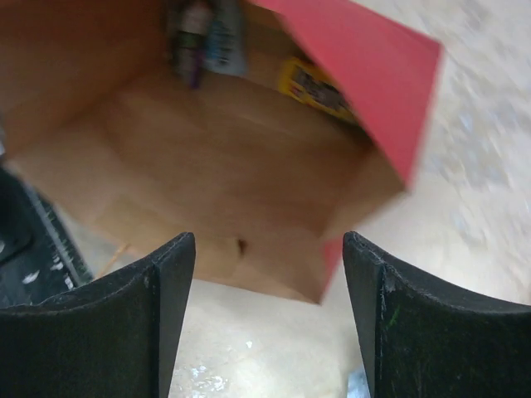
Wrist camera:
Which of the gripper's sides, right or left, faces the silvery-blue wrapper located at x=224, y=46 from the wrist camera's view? Left.
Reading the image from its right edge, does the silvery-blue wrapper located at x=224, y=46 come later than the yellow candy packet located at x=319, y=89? Yes.
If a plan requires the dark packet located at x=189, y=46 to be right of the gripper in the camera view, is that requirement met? No.
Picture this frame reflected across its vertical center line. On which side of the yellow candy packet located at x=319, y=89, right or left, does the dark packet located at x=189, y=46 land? Right.
